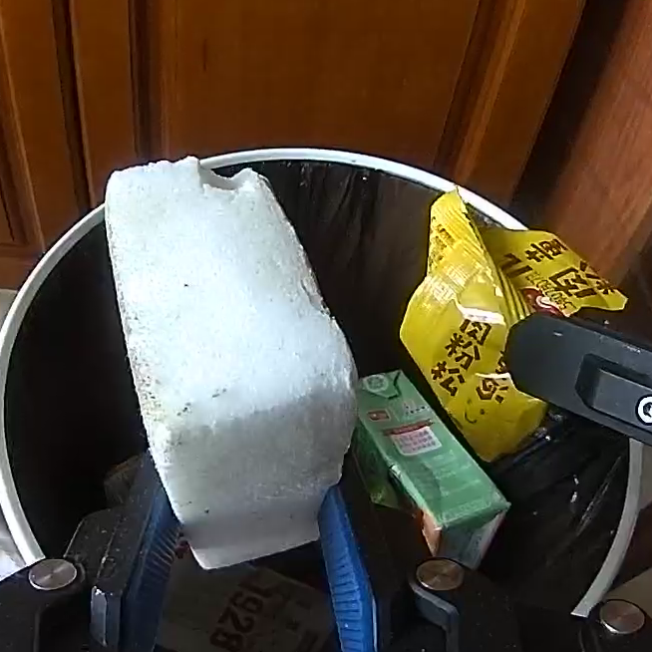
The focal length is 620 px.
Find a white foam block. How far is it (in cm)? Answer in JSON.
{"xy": [241, 363], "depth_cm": 7.5}
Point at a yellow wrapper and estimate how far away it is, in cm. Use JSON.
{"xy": [485, 277], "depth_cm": 14.2}
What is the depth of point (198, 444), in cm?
7.6
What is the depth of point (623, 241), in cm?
49.6
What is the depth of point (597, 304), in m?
0.13
